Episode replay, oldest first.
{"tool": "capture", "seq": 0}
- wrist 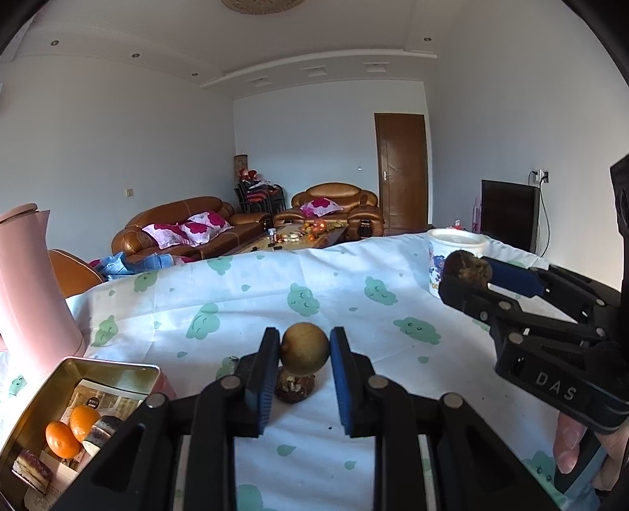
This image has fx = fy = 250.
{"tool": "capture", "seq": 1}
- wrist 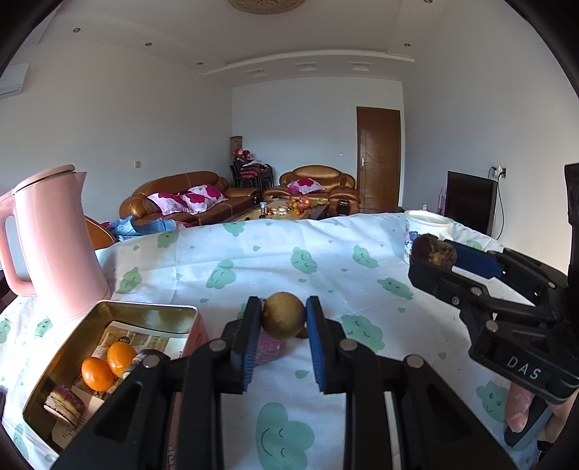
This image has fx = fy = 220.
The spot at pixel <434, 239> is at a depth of 12.7 cm.
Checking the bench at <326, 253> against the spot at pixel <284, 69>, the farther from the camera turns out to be the spot at pixel <284, 69>.
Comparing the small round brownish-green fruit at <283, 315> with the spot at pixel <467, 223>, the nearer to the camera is the small round brownish-green fruit at <283, 315>.
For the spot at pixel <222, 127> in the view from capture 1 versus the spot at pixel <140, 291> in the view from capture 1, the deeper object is the spot at pixel <222, 127> in the view from capture 1.
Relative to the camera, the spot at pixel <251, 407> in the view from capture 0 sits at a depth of 6.7 cm.
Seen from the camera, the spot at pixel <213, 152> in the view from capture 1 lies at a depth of 375.1 cm.
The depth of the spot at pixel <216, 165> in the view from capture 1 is 387.3 cm.
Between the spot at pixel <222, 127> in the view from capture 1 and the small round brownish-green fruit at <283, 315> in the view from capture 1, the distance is 468.0 cm.
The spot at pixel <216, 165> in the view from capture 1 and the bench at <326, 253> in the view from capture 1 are 403.5 cm apart.
